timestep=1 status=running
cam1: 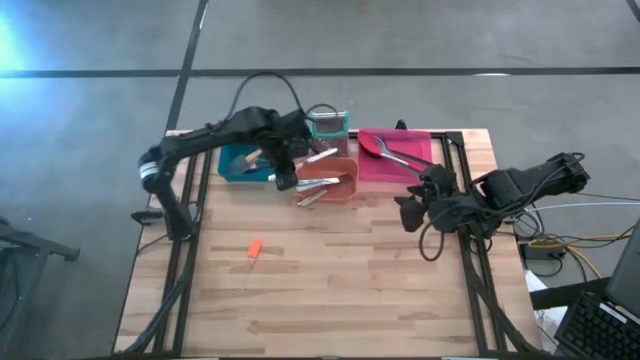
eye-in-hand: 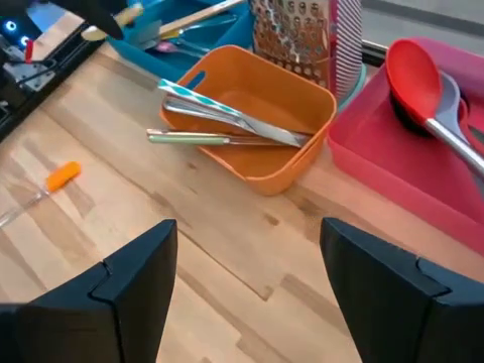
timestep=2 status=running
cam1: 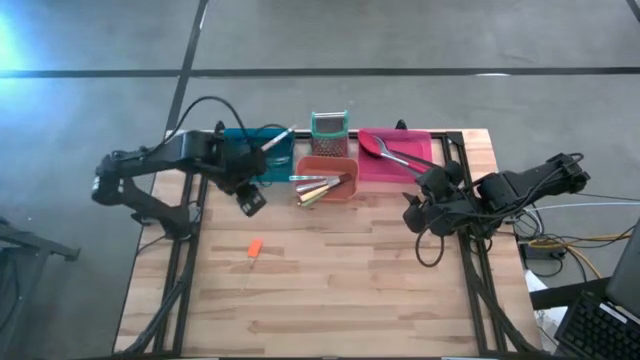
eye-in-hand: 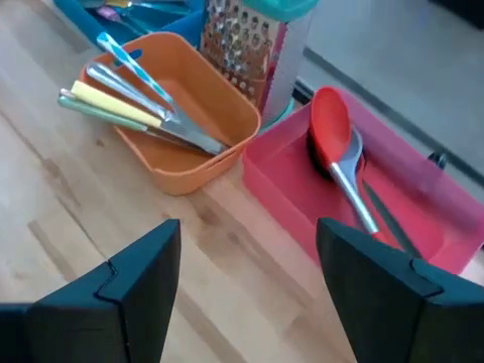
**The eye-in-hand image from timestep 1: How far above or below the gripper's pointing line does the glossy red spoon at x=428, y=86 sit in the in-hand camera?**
up 1.0 inches

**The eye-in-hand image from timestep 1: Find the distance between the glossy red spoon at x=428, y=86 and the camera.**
15.0 inches

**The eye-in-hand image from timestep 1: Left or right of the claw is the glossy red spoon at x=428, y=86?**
right

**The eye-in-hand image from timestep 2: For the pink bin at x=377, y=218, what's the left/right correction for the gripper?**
right 6.3 inches

